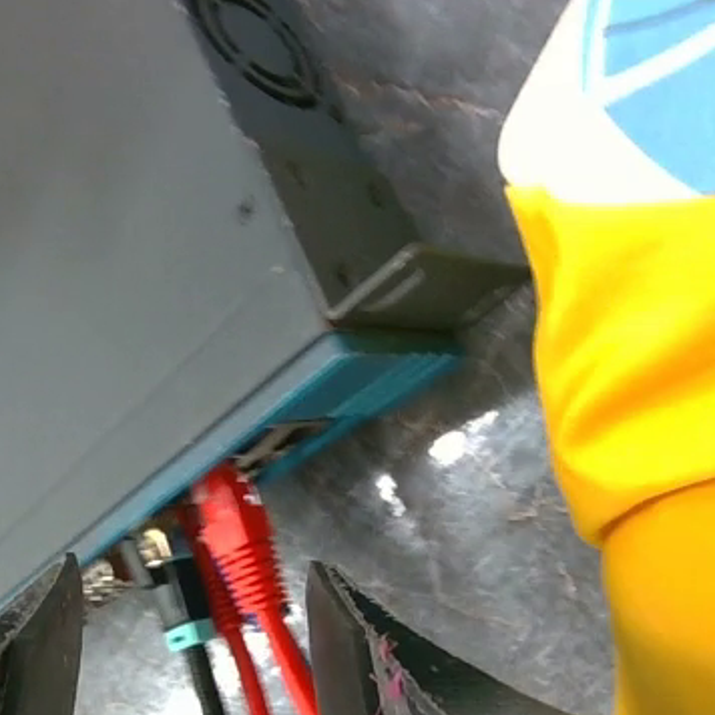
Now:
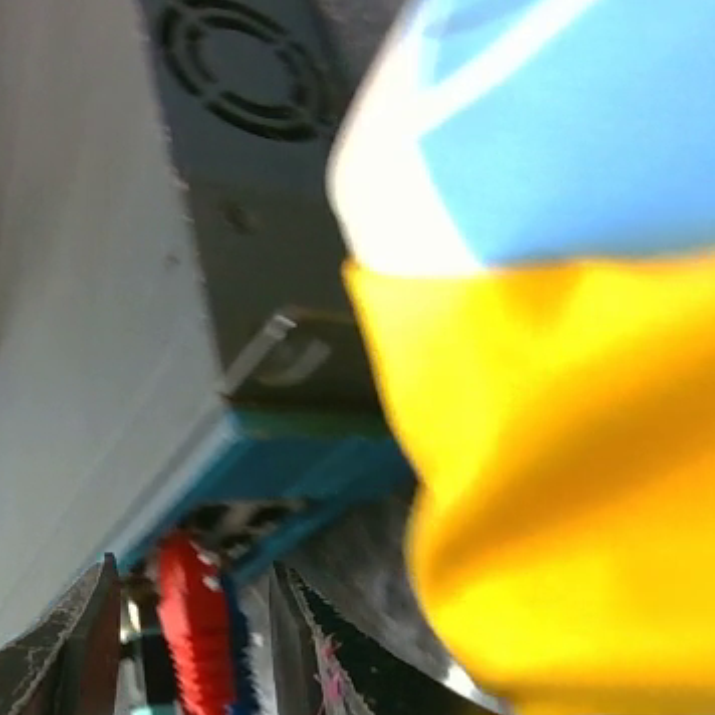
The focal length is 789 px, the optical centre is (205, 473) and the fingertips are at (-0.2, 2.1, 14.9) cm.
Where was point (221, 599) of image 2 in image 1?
[262, 513]
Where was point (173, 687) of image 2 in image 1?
[210, 604]
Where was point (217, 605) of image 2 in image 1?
[260, 518]
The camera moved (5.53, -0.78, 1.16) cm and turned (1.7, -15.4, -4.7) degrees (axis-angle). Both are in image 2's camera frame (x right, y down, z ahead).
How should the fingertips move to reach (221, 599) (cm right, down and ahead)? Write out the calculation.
In image 1: (262, 513)
Lens distortion: small
With the camera's turn undone = (262, 513) rotated by (-1.7, 15.4, 4.7) degrees = (480, 554)
Parallax in x = 480 - 221 = 259 px
Pixels from centre = 480 - 205 = 275 px
Depth = (focal length * move right - pixels from centre * move ahead) / parallax = (789 * 5.53 - 275 * 1.16) / 259 = (4363.17 - 319) / 259 = 4044.17 / 259 = 15.6 cm
Right of the camera = (x - centre x) * depth / focal length = (221 - 205) * 15.6 / 789 = 0.3 cm
Down from the camera = (y - centre y) * depth / focal length = (599 - 473) * 15.6 / 789 = 2.5 cm
Offset = (right, down, depth) - fingertips = (0.3, 2.5, 15.6) - (-0.2, 2.1, 14.9) = (0.5, 0.4, 0.7) cm
Between the fingers? yes
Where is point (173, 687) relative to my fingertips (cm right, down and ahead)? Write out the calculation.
In image 1: (210, 604)
Lens distortion: small
With the camera's turn undone = (210, 604) rotated by (-1.7, 15.4, 4.7) degrees = (416, 643)
Parallax in x = 416 - 173 = 243 px
Pixels from centre = 416 - 205 = 211 px
Depth = (focal length * move right - pixels from centre * move ahead) / parallax = (789 * 5.53 - 211 * 1.16) / 243 = (4363.17 - 244.76) / 243 = 4118.41 / 243 = 16.9 cm
Right of the camera = (x - centre x) * depth / focal length = (173 - 205) * 16.9 / 789 = -0.7 cm
Down from the camera = (y - centre y) * depth / focal length = (687 - 473) * 16.9 / 789 = 4.6 cm
Offset = (right, down, depth) - fingertips = (-0.7, 4.6, 16.9) - (-0.2, 2.1, 14.9) = (-0.5, 2.5, 2.0) cm
Between the fingers? no
